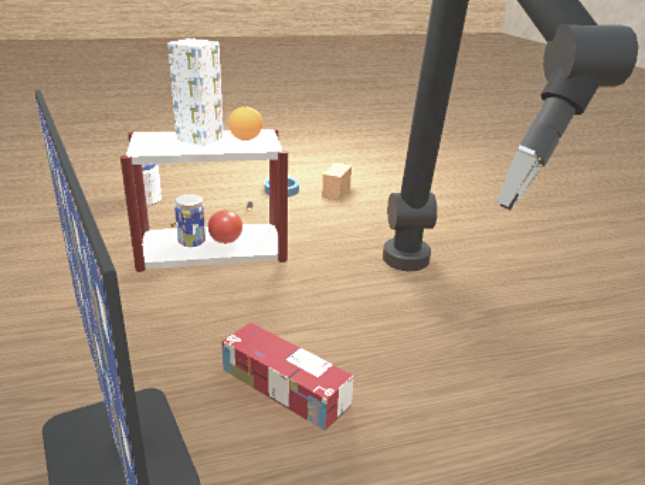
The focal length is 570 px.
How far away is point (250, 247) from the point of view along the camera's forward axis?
1254 mm

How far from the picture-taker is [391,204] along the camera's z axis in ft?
3.93

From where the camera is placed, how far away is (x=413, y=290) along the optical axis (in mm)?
1153

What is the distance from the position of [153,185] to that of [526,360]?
3.190ft

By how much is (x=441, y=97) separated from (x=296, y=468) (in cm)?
66.8

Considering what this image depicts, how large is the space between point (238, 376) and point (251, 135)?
0.50 m

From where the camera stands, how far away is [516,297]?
1.14 meters

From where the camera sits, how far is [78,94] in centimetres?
247.6

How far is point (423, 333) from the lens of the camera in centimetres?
102.3

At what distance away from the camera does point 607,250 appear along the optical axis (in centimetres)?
133.9

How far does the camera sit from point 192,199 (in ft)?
4.00

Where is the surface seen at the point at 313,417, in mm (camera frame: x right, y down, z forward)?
(-13, 250, 812)

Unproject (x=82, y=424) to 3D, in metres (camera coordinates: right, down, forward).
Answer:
(-0.334, 0.254, 0.787)

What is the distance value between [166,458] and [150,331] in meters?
0.30

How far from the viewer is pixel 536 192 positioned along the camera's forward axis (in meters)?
1.64

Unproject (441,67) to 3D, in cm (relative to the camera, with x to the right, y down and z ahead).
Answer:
(20.4, -30.1, 99.2)
